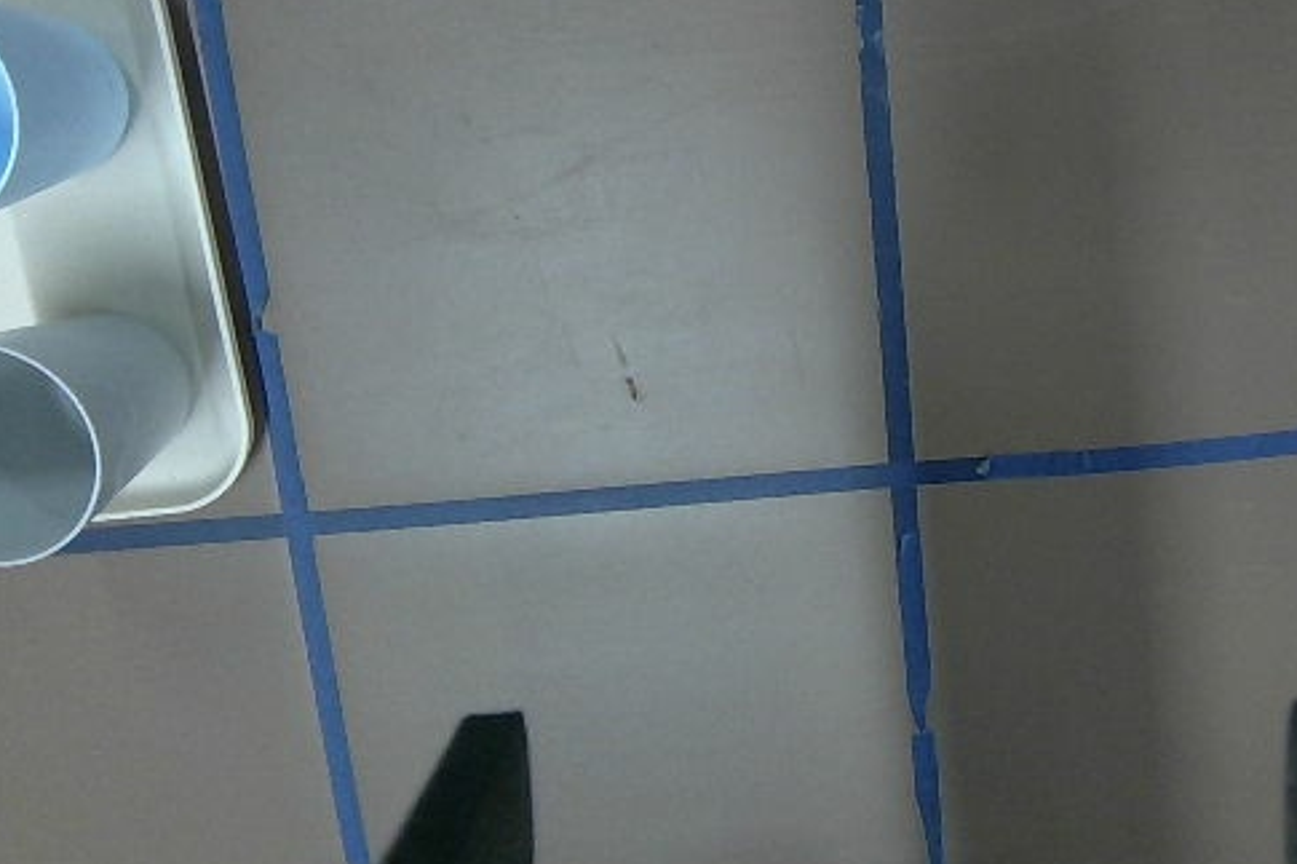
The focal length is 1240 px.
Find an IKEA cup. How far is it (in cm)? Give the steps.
Pixel: (86, 397)
Edge pixels: (66, 322), (66, 544)
Size in the image = 544 - 322 = 222 px
True size ≈ 7.8 cm
Depth = focal length * true size / size in the image = 1240 * 7.8 / 222 = 43.6 cm
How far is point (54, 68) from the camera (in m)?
0.40
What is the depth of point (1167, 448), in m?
0.49
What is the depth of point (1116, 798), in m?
0.52
